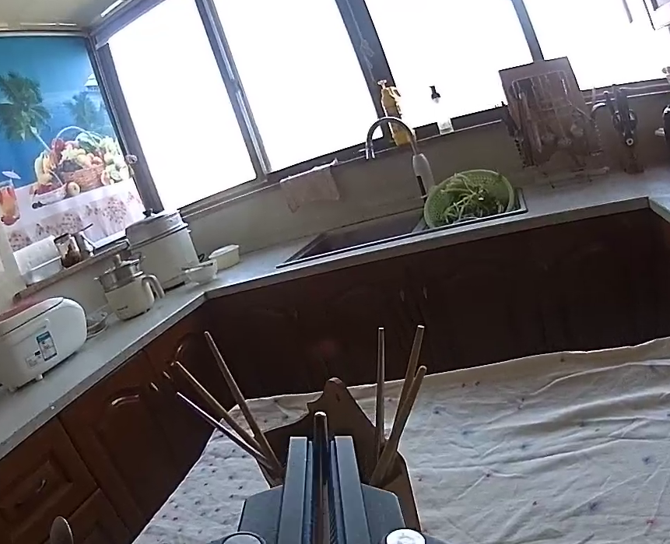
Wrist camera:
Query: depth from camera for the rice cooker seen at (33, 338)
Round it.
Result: about 46 in
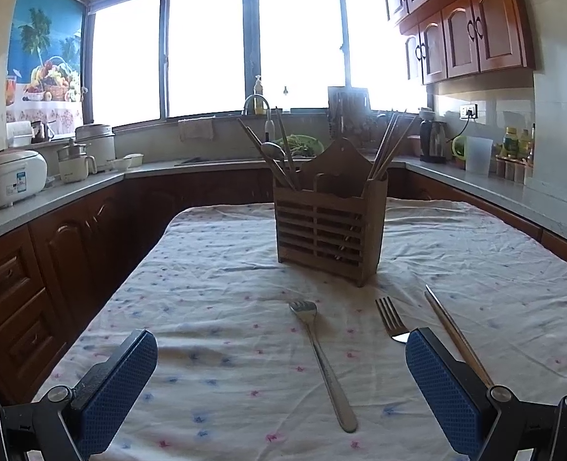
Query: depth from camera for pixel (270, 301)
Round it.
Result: about 14 in
